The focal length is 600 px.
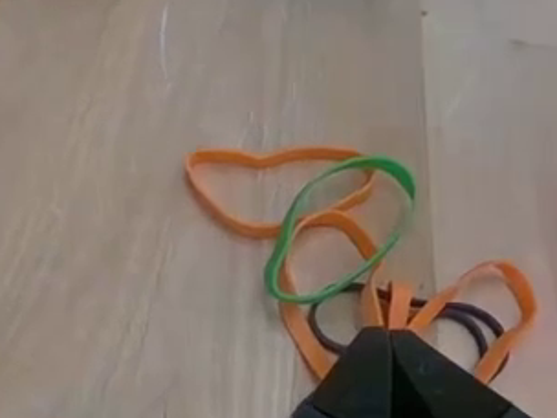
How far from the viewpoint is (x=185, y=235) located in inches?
8.11

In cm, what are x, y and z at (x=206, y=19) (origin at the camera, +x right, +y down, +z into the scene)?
(-3.2, -8.5, 27.8)

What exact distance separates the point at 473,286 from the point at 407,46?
0.434ft

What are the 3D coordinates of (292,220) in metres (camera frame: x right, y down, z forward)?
(0.005, 0.004, 0.212)

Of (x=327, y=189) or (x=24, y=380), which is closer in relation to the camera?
(x=24, y=380)

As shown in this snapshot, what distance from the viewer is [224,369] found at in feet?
0.587

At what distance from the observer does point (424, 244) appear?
0.712 feet

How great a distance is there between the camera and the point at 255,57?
26.6 centimetres

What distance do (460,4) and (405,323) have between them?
20.2 cm

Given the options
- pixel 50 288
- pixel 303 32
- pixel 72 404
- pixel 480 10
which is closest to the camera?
pixel 72 404

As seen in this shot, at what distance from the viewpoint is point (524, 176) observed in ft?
0.806

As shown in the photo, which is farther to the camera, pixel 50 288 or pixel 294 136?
pixel 294 136

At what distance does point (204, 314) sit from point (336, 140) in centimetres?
9.4

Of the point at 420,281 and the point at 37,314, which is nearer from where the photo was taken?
the point at 37,314

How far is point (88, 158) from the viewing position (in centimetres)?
22.1

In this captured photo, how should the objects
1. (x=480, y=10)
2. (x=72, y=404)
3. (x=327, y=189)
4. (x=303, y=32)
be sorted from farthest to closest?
(x=480, y=10), (x=303, y=32), (x=327, y=189), (x=72, y=404)

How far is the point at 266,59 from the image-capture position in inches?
10.48

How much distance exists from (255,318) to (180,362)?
0.027 metres

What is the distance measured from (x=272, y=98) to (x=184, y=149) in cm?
4.7

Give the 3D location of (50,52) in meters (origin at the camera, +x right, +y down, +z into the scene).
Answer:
(-0.090, -0.062, 0.250)

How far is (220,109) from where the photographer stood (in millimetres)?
245

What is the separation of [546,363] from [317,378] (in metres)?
0.081

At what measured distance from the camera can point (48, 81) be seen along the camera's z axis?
240 mm
